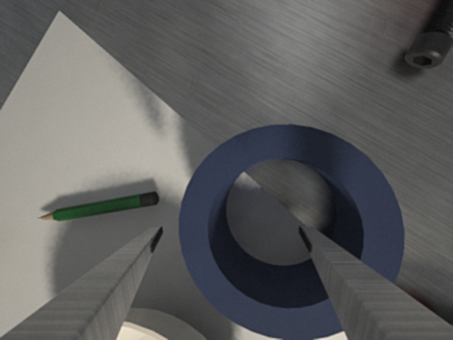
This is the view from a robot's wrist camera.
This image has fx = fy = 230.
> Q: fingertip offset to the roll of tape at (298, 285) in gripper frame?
4.0 centimetres to the right; 3.4 centimetres down; 0.5 centimetres back.
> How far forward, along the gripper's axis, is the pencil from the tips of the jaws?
About 4.8 centimetres.
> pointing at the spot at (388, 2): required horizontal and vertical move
9.9 centimetres to the right; 12.9 centimetres up.
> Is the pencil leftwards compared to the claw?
Yes.
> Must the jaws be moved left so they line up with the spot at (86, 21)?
Yes.
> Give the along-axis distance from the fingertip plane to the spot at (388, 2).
About 5.4 centimetres.
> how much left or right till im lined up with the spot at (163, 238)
5.3 centimetres to the left.
